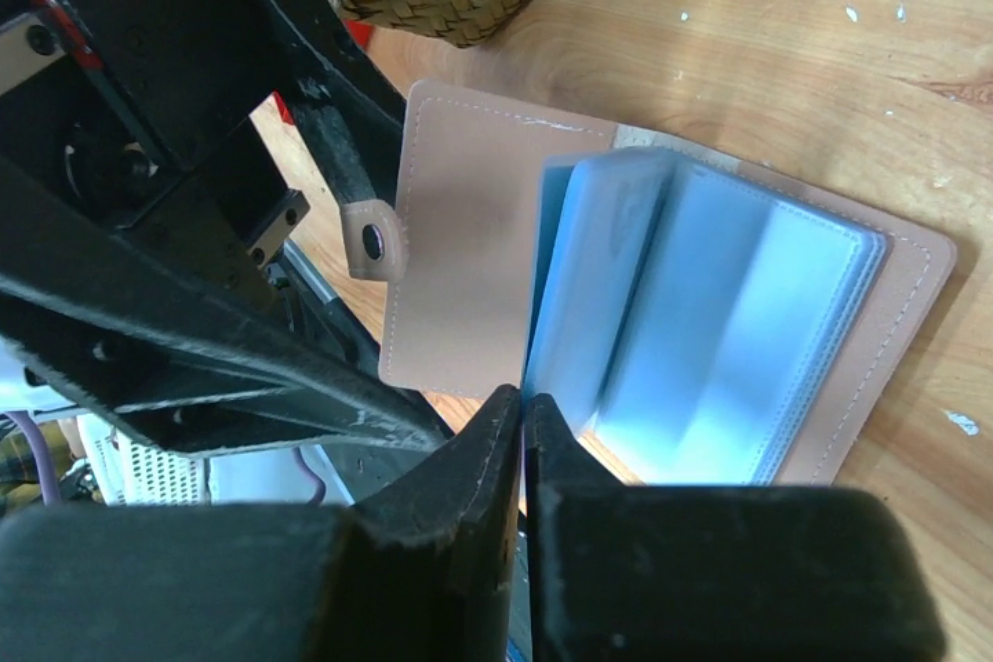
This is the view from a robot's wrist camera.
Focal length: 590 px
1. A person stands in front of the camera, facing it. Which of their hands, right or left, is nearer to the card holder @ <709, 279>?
left
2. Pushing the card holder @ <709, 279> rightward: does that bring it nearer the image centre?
no
